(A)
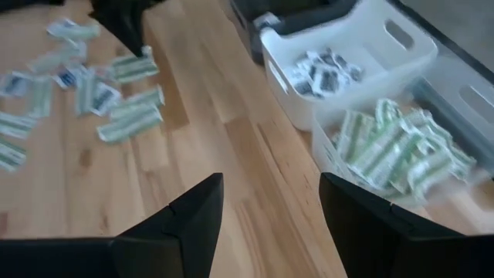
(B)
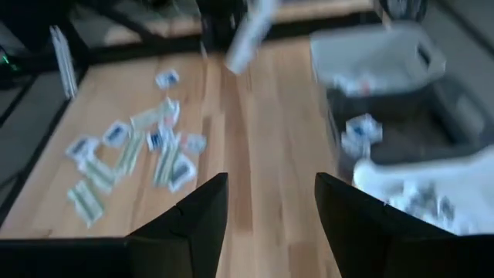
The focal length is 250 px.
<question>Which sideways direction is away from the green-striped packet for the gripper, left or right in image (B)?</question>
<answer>right</answer>
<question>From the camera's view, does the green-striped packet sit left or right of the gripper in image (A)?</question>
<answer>left</answer>
